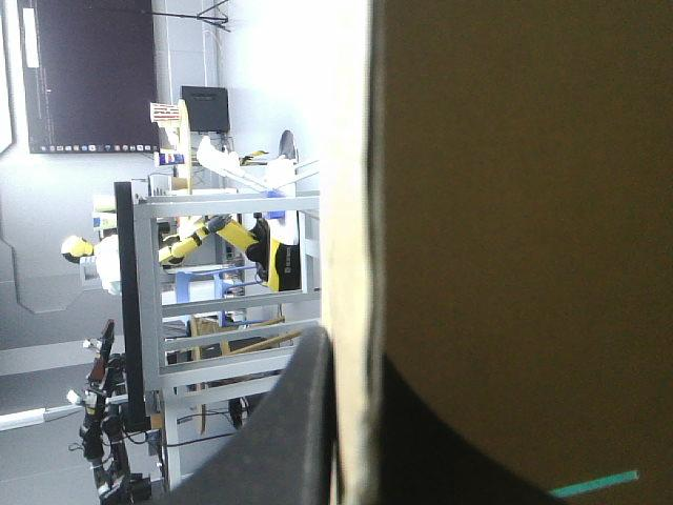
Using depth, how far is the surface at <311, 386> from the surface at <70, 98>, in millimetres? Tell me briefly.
Taking depth into account, the surface at <311, 386> and the surface at <70, 98> are 4758 mm apart.

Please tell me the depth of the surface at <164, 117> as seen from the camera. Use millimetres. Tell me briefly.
The surface at <164, 117> has a depth from the camera of 4291 mm.

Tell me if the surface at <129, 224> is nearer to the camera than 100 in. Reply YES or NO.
YES

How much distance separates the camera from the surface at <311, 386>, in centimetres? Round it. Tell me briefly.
The surface at <311, 386> is at a depth of 9 cm.

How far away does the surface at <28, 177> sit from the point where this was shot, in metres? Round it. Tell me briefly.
From the lens, the surface at <28, 177> is about 4.12 m away.

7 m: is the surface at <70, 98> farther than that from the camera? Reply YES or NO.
NO

